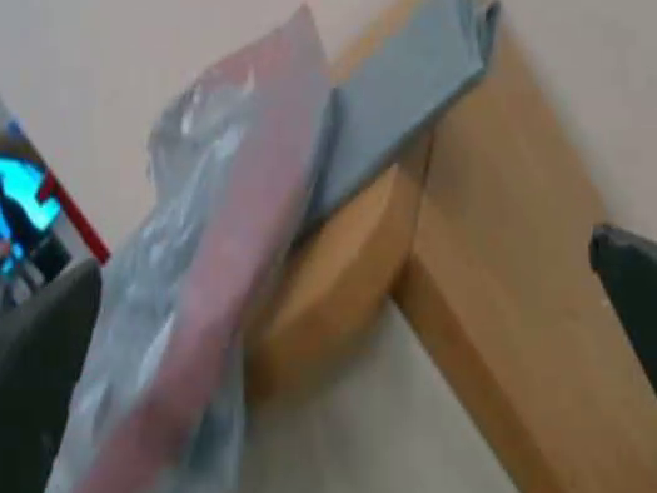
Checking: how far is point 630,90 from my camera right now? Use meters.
0.48 m from the camera.

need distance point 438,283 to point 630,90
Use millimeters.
My estimate is 360 mm.

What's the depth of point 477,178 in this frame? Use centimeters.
Looks like 28 cm.

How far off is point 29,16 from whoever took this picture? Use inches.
Close to 22 in.

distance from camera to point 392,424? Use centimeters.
20 cm.

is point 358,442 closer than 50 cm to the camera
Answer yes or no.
Yes

